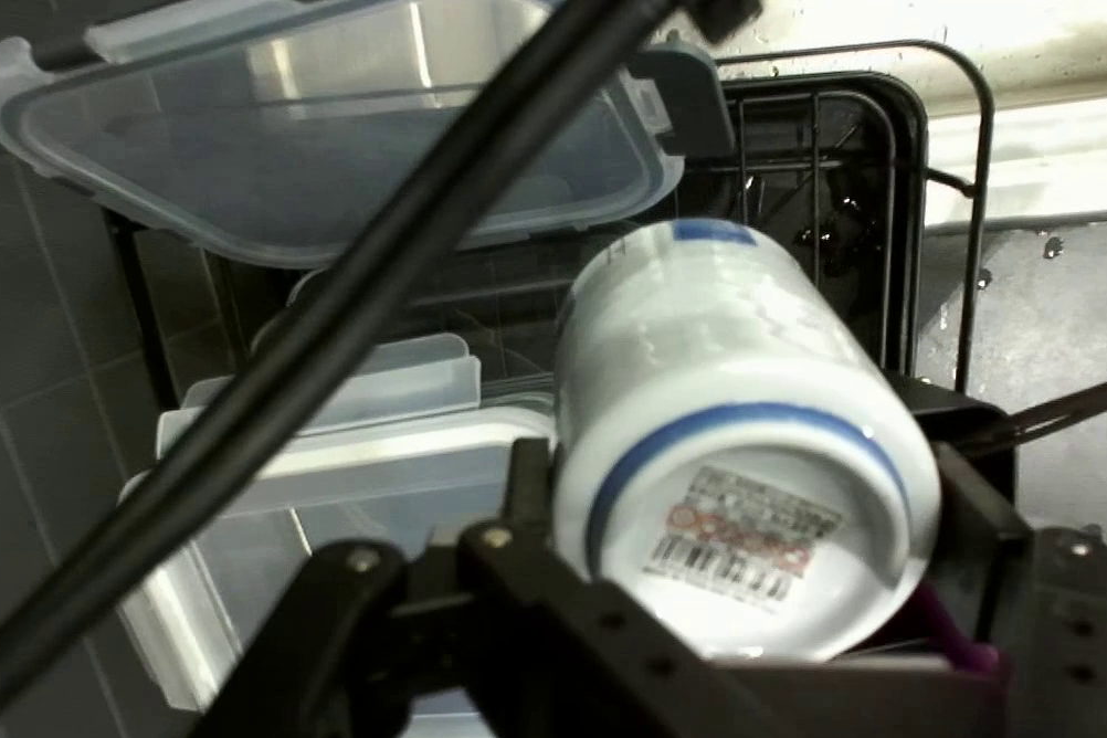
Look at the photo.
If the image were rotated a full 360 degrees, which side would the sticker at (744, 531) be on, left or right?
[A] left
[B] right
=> [B] right
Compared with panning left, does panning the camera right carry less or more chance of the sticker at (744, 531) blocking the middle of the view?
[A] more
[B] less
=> [A] more
